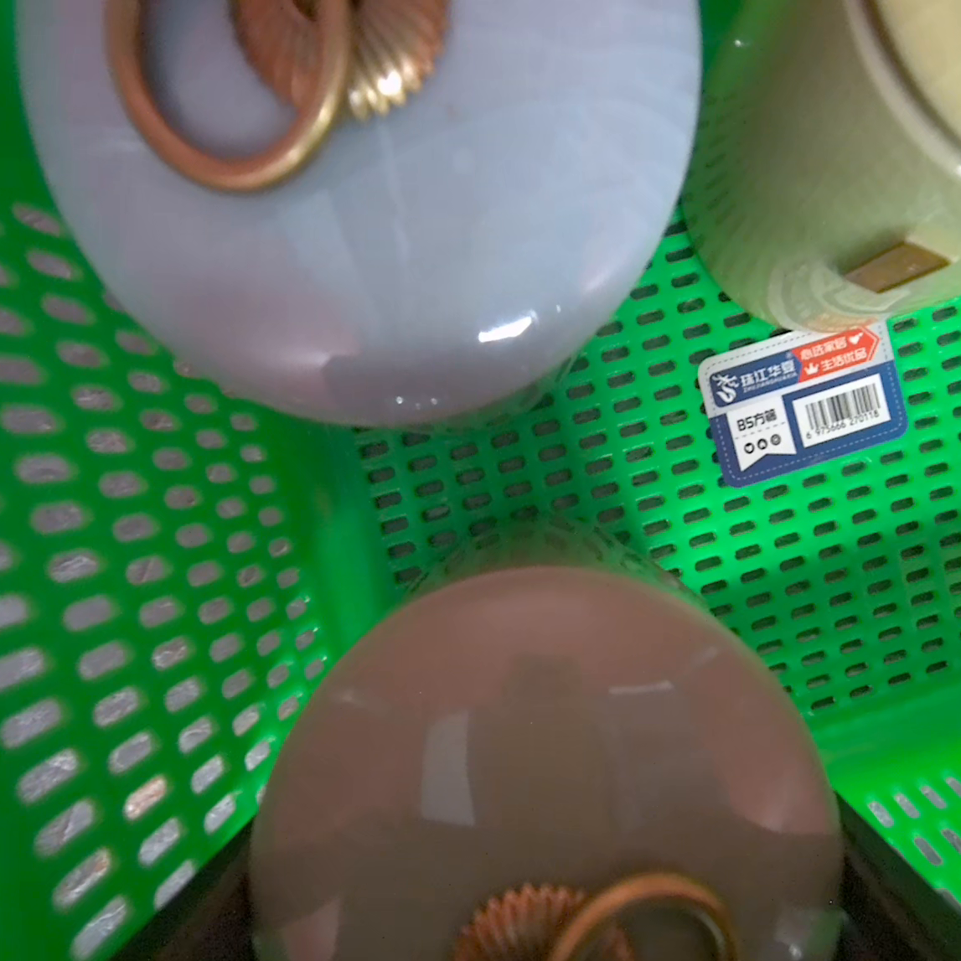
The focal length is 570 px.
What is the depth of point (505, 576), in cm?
7.3
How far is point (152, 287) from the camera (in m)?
0.06
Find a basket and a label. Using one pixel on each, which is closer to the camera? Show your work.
Basket: pixel (78, 563), depth ≈ 8.8 cm
Label: pixel (803, 395), depth ≈ 15.8 cm
Compare the depths: 8.8 < 15.8
Answer: basket
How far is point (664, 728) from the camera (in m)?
0.07
